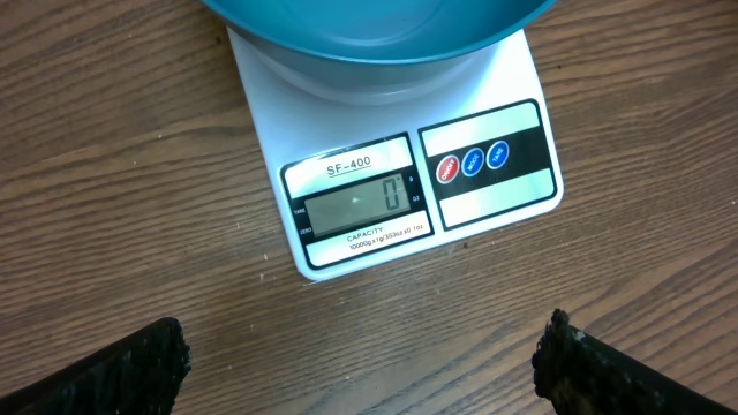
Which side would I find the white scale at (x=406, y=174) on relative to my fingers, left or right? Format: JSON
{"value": "right"}
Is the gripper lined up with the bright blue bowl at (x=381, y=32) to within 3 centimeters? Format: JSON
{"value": false}
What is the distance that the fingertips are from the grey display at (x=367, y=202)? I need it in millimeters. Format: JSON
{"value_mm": 106}
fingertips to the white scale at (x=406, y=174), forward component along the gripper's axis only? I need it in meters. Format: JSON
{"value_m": 0.113}
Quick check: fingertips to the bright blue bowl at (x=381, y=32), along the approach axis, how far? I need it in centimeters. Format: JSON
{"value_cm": 14.2}
